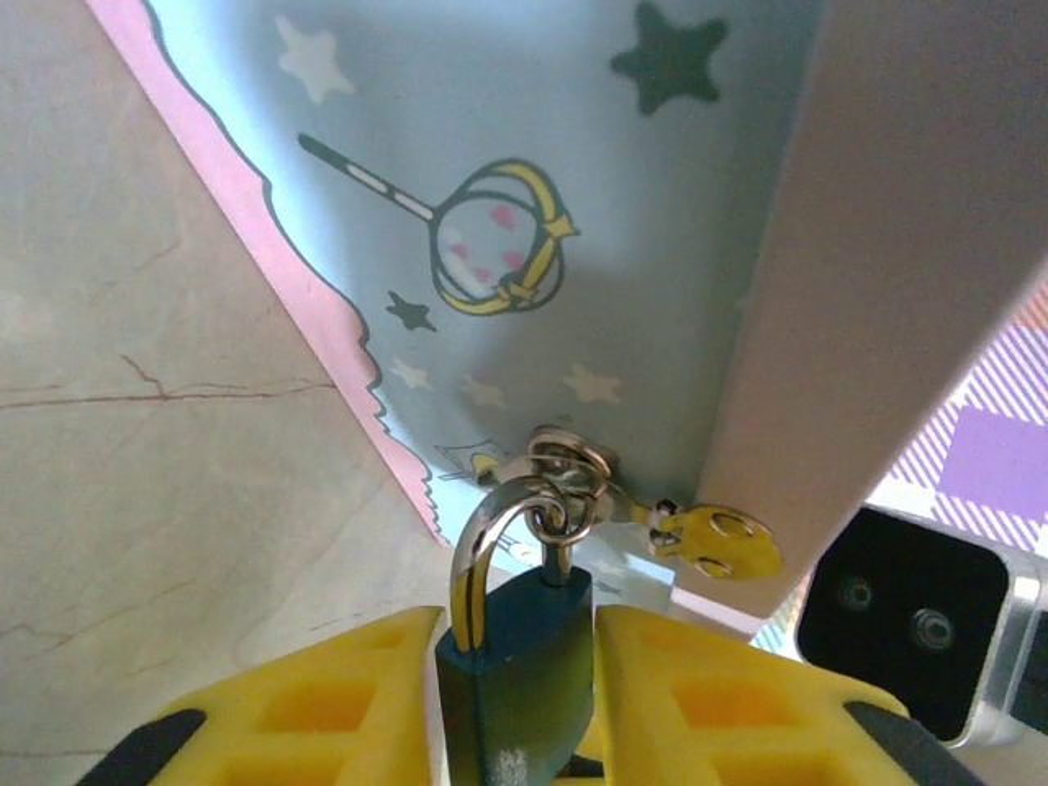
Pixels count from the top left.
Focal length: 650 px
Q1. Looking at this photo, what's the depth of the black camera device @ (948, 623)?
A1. 13.3cm

